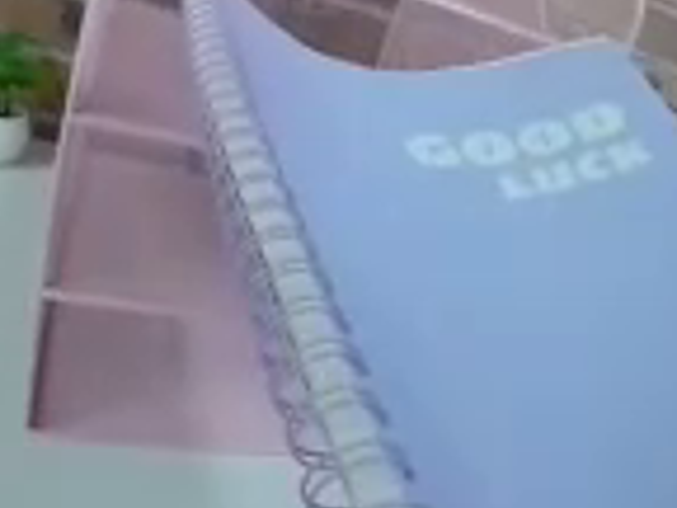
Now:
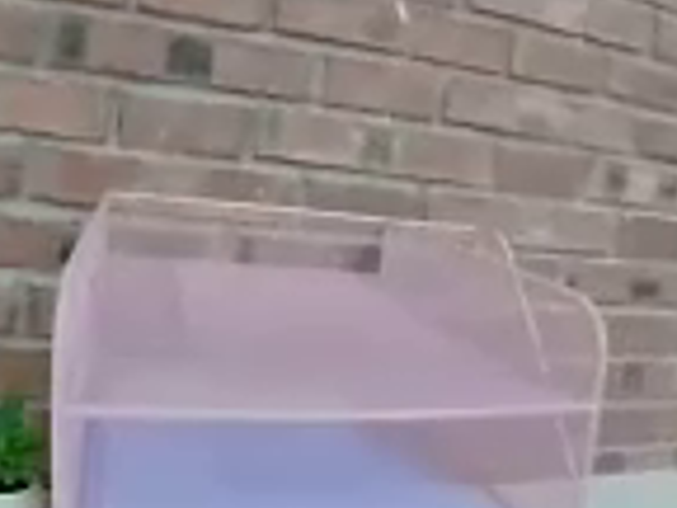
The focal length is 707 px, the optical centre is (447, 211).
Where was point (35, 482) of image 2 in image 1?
[25, 117]
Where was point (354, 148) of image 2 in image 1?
out of view
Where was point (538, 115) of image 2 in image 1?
out of view
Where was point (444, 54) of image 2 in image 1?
out of view
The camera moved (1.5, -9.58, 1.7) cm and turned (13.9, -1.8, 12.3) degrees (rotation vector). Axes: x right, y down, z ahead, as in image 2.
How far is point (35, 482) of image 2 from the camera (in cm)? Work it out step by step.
Same point in image 1: (25, 117)
Lens distortion: too large to triangulate
Depth: about 50.2 cm
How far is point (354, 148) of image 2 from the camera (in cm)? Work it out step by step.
Same point in image 1: out of view, so can't triangulate
Depth: about 66.1 cm
